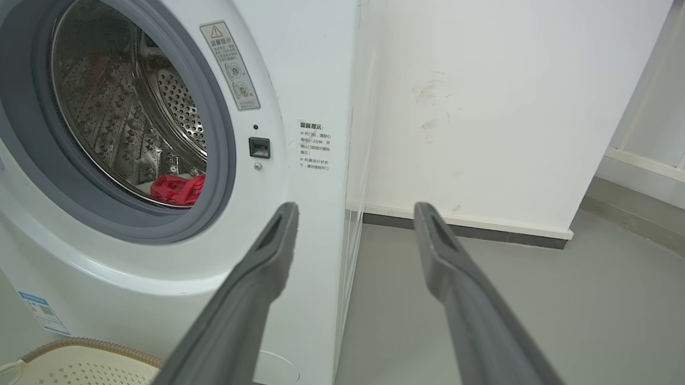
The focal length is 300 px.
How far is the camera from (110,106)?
0.655m

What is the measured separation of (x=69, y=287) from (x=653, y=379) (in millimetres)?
1156

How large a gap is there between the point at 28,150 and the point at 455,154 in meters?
0.920

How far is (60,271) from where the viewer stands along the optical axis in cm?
47.3

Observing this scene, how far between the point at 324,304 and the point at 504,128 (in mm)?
731

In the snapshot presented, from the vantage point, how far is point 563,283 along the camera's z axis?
819mm

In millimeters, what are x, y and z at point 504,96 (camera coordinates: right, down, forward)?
(445, -264, 792)

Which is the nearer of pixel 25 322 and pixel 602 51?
pixel 25 322

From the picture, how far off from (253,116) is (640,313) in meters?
1.062

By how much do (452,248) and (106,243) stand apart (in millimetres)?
537

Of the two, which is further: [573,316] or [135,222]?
[573,316]

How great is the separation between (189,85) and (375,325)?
0.621 meters

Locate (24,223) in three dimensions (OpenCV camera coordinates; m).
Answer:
(-0.490, 0.048, 0.445)

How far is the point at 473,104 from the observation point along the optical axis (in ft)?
2.677

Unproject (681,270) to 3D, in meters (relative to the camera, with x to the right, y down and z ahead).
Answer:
(1.111, 0.257, 0.874)

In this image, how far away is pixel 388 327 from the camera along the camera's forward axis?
2.249ft

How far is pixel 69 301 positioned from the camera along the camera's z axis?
0.513 metres

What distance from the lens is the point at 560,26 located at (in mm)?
693

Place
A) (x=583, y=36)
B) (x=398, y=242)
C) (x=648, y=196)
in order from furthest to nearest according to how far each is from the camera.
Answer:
(x=648, y=196)
(x=398, y=242)
(x=583, y=36)

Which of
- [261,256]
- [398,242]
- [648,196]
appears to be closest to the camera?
[261,256]

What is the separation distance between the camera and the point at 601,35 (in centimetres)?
68.5

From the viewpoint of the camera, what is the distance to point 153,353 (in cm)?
54.5

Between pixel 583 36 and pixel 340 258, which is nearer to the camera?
pixel 340 258
